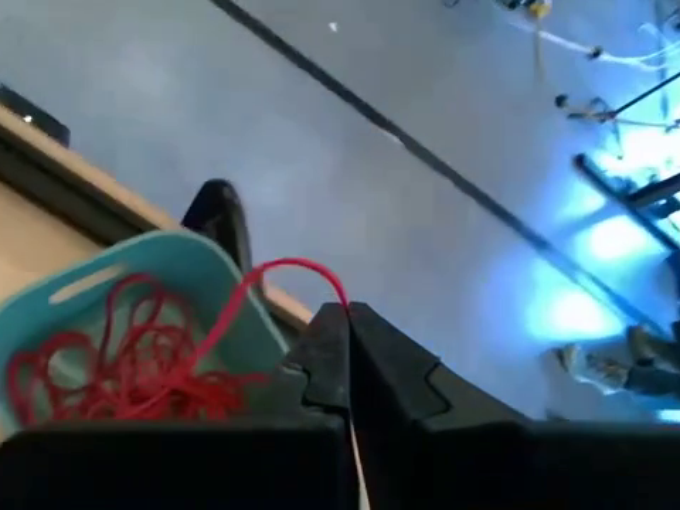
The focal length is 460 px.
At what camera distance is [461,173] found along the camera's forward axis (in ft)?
5.86

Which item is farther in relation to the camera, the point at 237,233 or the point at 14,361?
the point at 237,233

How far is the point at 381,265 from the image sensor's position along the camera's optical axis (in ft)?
4.74

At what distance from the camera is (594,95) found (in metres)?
2.57

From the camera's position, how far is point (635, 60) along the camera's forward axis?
3058 millimetres

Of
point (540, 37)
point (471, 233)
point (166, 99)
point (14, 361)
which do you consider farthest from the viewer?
point (540, 37)

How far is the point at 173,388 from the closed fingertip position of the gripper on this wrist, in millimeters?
143

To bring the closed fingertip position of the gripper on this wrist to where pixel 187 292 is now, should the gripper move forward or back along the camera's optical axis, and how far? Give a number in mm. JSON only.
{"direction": "forward", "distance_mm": 128}

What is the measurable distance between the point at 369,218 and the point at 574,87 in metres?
1.69

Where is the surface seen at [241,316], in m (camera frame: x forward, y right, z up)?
(0.222, -0.048, -0.030)

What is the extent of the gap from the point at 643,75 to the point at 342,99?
93.46 inches

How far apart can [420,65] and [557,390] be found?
4.365 feet

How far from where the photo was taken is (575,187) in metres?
2.13

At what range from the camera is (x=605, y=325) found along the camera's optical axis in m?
1.89

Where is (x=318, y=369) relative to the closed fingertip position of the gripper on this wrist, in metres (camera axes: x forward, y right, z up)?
(-0.037, -0.004, 0.000)

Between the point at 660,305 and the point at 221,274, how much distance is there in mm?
2381

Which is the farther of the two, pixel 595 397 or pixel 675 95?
pixel 675 95

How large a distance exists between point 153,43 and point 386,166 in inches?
32.90

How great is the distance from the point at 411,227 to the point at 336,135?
15.65 inches

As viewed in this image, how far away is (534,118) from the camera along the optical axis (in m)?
2.18

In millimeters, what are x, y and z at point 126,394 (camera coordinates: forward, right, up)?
(211, -102, -66)

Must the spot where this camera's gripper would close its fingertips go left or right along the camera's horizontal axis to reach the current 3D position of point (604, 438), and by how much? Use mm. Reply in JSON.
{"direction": "right", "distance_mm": 20}

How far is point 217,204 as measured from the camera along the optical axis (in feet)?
0.83

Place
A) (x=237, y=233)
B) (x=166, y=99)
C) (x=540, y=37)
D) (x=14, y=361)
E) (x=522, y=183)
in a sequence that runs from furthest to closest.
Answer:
(x=540, y=37)
(x=522, y=183)
(x=166, y=99)
(x=237, y=233)
(x=14, y=361)

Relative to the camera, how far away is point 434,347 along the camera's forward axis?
4.699 ft

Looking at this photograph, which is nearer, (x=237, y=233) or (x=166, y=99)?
(x=237, y=233)

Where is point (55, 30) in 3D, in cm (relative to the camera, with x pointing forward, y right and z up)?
(118.2, -77.5, 61.4)
